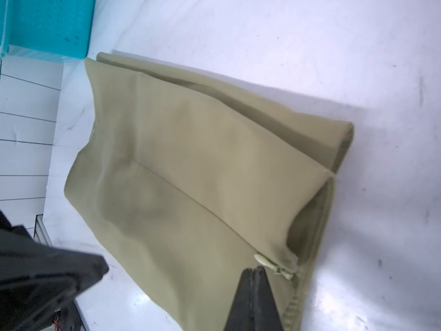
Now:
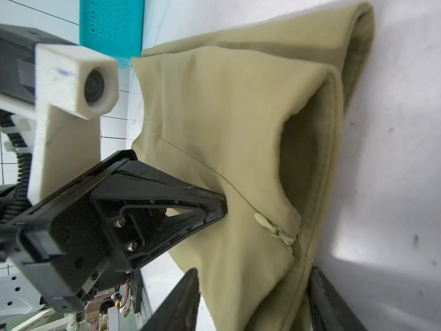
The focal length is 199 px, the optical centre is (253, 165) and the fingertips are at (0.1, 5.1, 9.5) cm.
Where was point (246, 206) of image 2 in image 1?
[244, 246]
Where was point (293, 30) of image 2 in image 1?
[298, 122]
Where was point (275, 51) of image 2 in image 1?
[285, 136]
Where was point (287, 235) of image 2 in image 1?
[288, 272]
